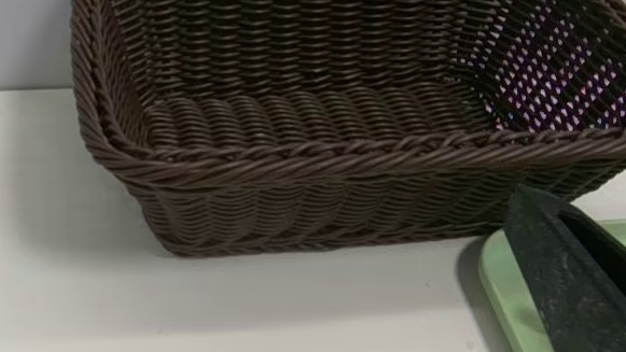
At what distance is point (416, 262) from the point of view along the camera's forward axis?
1.313 feet

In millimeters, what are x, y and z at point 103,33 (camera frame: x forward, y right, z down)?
(374, -115, -79)

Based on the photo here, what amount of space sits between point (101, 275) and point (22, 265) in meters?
0.045

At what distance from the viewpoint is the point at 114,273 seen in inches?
14.28

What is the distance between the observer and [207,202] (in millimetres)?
326

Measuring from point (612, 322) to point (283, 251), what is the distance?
29.9cm

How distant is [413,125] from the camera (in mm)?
473

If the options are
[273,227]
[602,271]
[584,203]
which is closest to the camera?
[602,271]

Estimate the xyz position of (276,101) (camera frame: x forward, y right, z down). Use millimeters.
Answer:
(472, -26, -49)

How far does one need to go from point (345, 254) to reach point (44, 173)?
0.189 m

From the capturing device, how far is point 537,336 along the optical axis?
0.370 meters

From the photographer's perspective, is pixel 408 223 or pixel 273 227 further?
pixel 408 223

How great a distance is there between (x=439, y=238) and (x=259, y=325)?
0.399 feet

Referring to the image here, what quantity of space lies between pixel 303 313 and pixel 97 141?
142mm

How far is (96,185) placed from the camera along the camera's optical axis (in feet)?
1.344

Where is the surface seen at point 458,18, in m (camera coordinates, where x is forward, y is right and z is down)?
(0.494, 0.093, -0.103)

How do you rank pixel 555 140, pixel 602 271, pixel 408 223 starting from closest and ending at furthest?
pixel 602 271
pixel 555 140
pixel 408 223

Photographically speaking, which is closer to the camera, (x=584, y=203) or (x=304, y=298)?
(x=304, y=298)

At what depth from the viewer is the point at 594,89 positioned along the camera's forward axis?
0.424 meters

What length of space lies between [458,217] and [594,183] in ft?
0.223

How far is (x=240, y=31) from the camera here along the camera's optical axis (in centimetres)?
45.3

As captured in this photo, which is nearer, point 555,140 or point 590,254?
point 590,254

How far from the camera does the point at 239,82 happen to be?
18.55 inches
